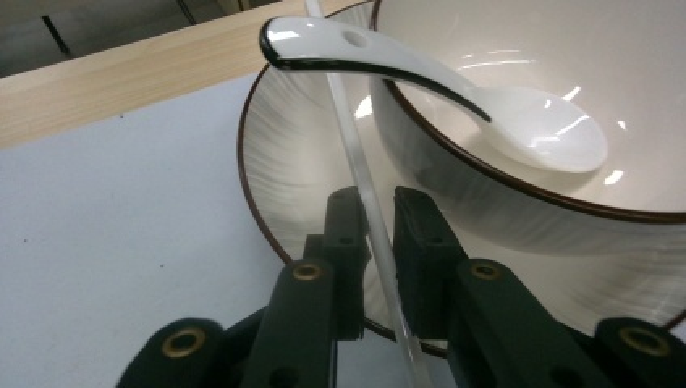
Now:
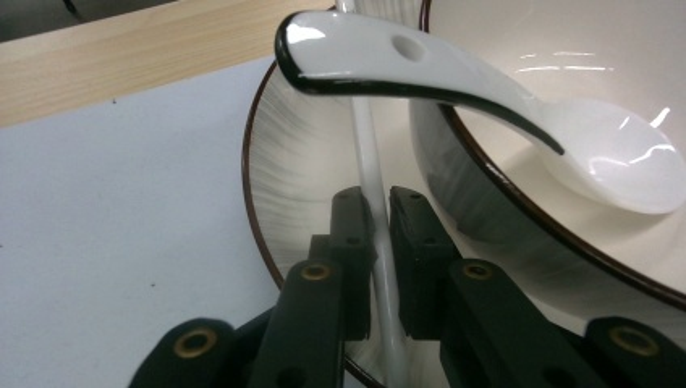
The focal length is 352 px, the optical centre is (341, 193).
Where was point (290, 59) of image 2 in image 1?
[271, 48]
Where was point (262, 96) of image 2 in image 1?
[252, 99]
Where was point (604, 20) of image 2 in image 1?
[525, 23]
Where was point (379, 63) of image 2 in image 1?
[334, 49]
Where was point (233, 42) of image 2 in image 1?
[224, 64]
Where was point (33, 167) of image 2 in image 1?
[51, 174]
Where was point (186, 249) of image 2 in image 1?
[191, 234]
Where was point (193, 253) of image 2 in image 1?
[197, 237]
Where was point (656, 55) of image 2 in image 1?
[568, 49]
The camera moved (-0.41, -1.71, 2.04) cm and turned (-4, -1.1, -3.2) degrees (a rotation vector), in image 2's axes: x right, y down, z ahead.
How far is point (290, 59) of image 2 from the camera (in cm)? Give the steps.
Same point in image 1: (271, 48)
Lens distortion: small
Without the rotation = (271, 48) rotated by (4, 1.1, 3.2) degrees = (285, 15)
Shift in y = 15 − 59 = -44 px
Pixels from centre = 15 − 193 = -178 px
Depth = (focal length × move down − pixels from centre × move ahead) / shift = (352 × (-1.71) − (-178) × 2.04) / (-44) = (-601.92 − (-363.12)) / (-44) = -238.8 / (-44) = 5.4 cm
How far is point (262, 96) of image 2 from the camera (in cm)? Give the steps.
Same point in image 1: (252, 99)
Lens distortion: small
Without the rotation = (252, 99) rotated by (4, 1.1, 3.2) degrees = (263, 68)
Shift in y = 68 − 96 = -28 px
Pixels from centre = 68 − 193 = -125 px
Depth = (focal length × move down − pixels from centre × move ahead) / shift = (352 × (-1.71) − (-125) × 2.04) / (-28) = (-601.92 − (-255)) / (-28) = -346.92 / (-28) = 12.4 cm
